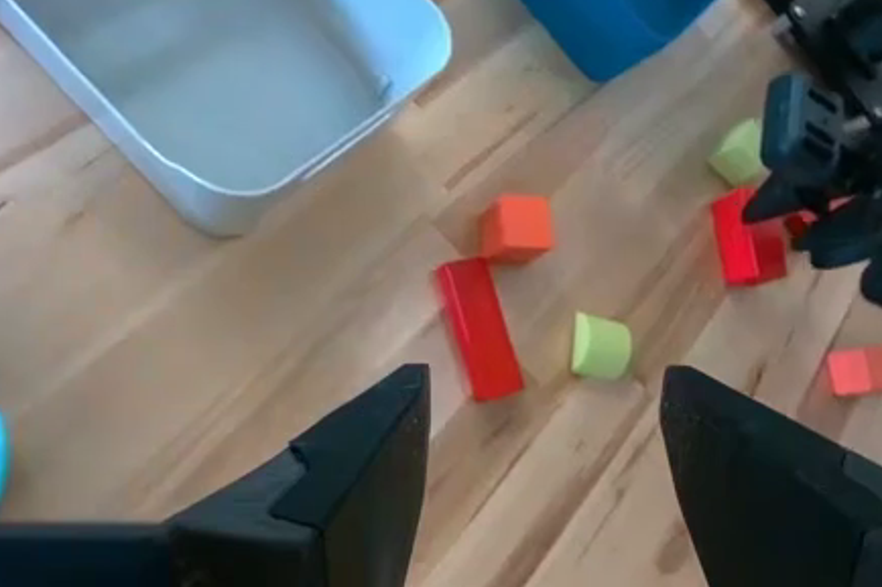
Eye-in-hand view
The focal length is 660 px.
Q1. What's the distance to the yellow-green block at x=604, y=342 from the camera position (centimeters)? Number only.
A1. 37

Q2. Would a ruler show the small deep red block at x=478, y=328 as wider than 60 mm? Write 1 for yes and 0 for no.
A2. 0

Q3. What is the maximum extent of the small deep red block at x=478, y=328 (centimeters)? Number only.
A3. 7

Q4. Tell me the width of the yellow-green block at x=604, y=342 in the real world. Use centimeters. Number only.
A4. 3

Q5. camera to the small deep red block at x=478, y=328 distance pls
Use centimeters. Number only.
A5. 35

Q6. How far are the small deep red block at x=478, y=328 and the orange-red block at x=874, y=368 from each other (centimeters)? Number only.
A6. 29

